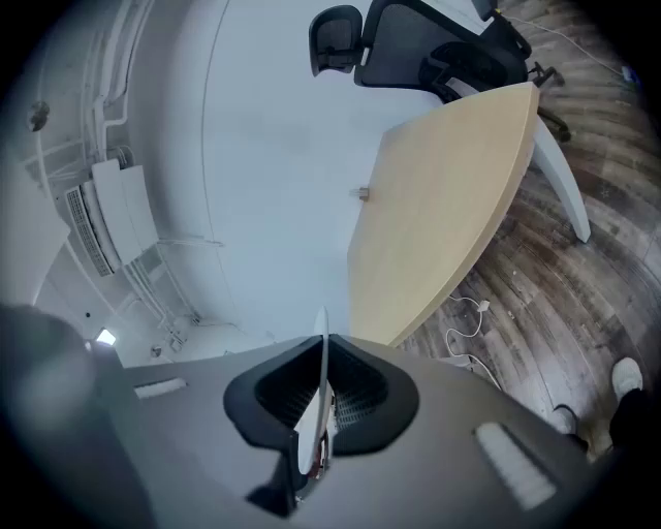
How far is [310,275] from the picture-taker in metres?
1.581

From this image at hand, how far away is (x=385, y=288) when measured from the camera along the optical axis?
530mm

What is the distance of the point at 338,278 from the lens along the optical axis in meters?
1.574

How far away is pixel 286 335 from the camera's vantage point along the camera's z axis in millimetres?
2473

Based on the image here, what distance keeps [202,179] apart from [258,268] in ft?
3.312

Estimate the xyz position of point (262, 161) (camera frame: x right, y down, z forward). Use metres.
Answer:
(-0.479, -0.717, 0.964)

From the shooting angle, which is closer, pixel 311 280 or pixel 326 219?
pixel 326 219

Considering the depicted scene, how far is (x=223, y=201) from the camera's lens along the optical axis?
116.2 centimetres

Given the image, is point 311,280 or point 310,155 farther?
point 311,280

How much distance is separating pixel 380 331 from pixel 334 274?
42.09 inches

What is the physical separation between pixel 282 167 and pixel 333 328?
208.2cm

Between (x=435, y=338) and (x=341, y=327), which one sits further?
(x=341, y=327)

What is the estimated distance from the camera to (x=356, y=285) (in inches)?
34.83

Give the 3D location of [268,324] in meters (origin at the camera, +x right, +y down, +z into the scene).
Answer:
(-0.992, 1.025, 2.325)

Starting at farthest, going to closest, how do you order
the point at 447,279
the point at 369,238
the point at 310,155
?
the point at 310,155
the point at 369,238
the point at 447,279

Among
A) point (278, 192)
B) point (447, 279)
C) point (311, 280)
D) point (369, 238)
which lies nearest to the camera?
point (447, 279)

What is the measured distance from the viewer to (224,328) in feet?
8.098

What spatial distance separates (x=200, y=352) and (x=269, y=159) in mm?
3113

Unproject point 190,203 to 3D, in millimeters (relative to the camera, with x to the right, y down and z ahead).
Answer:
(-1351, -568, 1171)

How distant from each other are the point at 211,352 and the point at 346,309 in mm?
2479

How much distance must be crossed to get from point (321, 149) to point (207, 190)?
1049mm

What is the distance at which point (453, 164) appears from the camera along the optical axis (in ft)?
0.859

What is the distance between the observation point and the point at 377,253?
2.205ft
